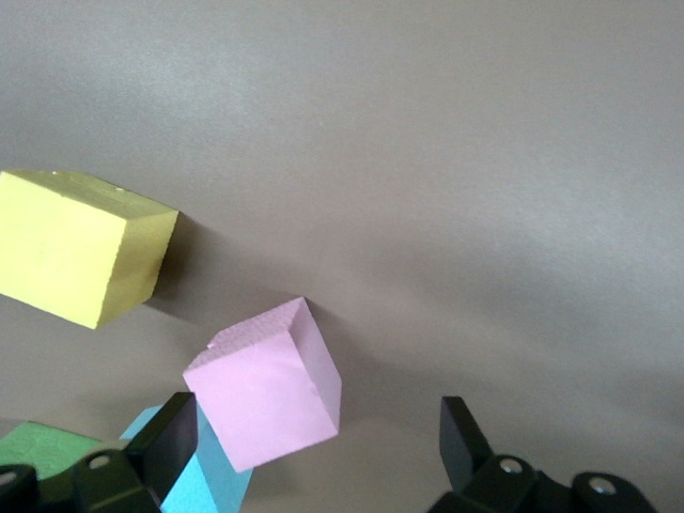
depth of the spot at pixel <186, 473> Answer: 21.5 cm
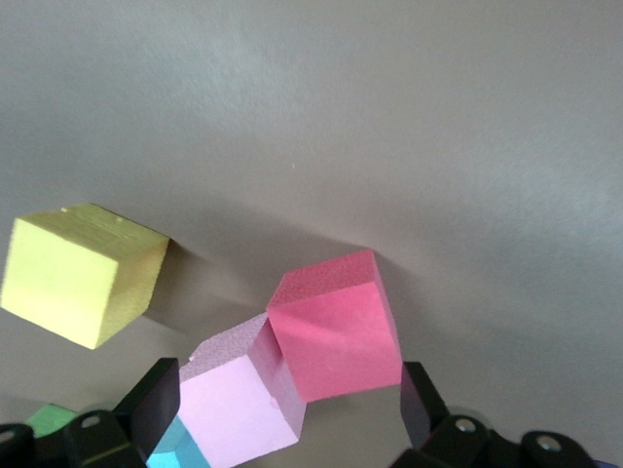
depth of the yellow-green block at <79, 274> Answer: 20.7 cm
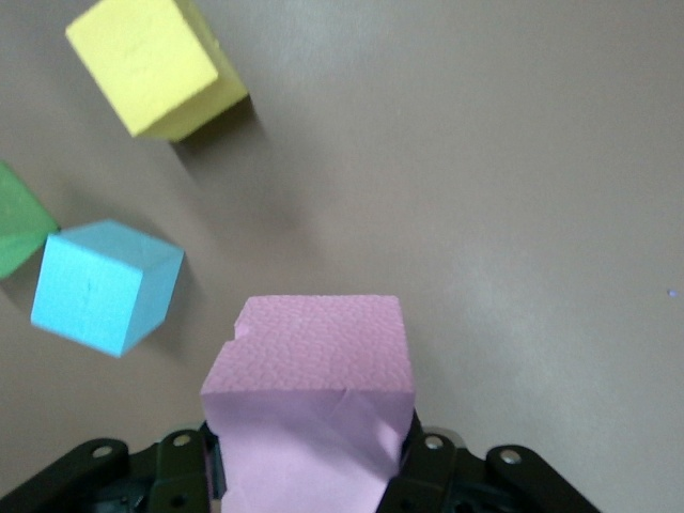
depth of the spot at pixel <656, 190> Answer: 27.7 cm
